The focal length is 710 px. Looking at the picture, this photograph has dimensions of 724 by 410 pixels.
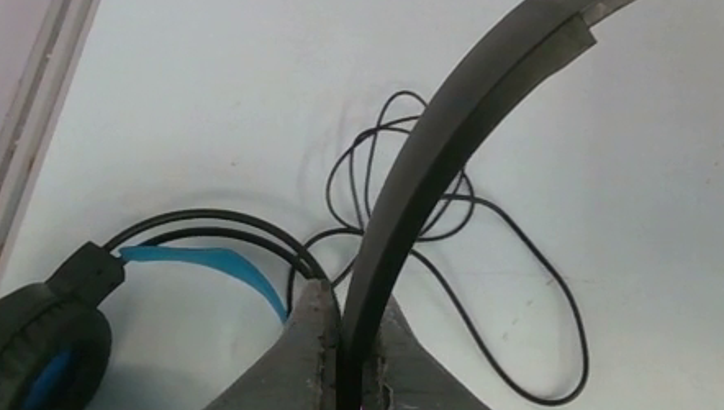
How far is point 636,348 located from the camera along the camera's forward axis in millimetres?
430

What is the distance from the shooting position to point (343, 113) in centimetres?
50.9

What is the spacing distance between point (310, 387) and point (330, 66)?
1.491 feet

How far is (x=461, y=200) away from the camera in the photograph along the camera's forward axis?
476 mm

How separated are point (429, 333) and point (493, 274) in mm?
57

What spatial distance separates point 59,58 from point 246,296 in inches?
10.75

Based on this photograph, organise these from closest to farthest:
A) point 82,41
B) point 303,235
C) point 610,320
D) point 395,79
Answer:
point 610,320 < point 303,235 < point 395,79 < point 82,41

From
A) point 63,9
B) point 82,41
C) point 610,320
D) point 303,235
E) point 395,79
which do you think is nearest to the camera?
point 610,320

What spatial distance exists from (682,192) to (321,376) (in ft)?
1.420

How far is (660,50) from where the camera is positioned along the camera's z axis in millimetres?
509

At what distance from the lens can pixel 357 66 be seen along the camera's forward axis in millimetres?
524

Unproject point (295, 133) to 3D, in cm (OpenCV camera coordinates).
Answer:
(-4.7, -5.1, 50.6)

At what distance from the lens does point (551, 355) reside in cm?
43.2

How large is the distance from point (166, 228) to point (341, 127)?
5.57 inches

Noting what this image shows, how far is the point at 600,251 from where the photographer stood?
1.494ft

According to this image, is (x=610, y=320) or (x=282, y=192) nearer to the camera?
(x=610, y=320)

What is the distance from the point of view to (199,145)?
0.509m

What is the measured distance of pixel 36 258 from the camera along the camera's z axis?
485 mm

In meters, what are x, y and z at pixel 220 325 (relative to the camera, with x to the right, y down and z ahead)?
(-0.092, 0.078, 0.455)

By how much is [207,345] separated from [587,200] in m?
0.267

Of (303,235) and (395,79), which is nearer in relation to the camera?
(303,235)

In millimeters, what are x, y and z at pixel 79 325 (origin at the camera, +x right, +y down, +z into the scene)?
(-160, 68, 396)

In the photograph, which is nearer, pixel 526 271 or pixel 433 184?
pixel 433 184
